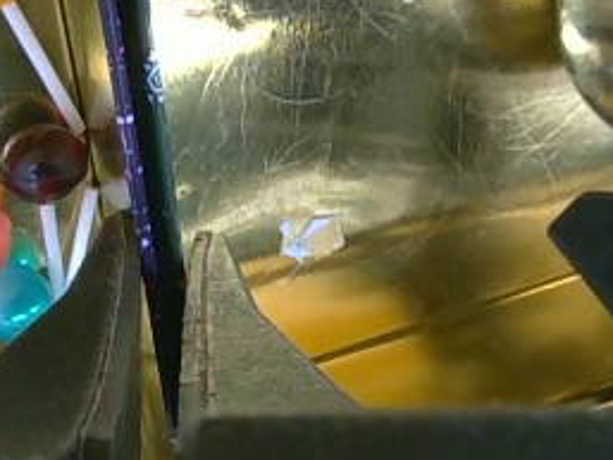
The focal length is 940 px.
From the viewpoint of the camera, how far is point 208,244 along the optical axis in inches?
5.24

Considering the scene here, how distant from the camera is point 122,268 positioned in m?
0.121

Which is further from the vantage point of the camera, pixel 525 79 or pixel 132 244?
pixel 525 79

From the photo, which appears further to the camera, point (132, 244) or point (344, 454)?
point (132, 244)

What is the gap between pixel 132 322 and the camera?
0.103 m

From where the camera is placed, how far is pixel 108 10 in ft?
0.343

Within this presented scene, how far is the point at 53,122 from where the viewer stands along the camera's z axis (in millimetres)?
161

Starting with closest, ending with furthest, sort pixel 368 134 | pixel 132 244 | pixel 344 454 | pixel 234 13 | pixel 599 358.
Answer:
1. pixel 344 454
2. pixel 132 244
3. pixel 234 13
4. pixel 368 134
5. pixel 599 358

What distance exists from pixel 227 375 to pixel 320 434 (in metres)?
0.054

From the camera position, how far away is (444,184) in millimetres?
207

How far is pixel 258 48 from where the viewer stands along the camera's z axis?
0.574 feet

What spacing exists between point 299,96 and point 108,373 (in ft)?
0.339

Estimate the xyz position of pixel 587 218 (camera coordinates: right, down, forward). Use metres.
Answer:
(0.056, -0.003, 0.191)

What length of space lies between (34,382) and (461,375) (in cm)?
15.5

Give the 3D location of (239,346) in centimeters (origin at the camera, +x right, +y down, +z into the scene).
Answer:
(-0.7, 1.2, 9.6)

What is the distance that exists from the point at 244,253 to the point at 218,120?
30mm

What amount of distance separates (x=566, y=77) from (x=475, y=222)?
0.124 feet

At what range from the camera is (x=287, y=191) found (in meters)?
0.191

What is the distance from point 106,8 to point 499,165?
0.125 meters

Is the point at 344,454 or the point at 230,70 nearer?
the point at 344,454

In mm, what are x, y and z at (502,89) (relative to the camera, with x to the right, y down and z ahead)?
(41, -30, 202)

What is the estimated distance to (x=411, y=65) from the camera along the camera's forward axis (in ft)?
0.624

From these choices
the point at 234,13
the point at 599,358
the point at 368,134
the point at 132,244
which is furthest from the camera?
the point at 599,358
